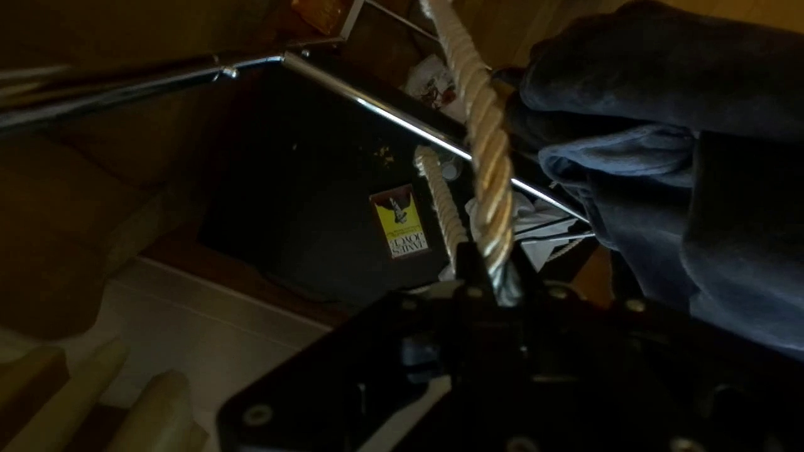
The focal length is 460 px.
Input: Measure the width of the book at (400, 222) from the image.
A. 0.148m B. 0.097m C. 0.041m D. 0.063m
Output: B
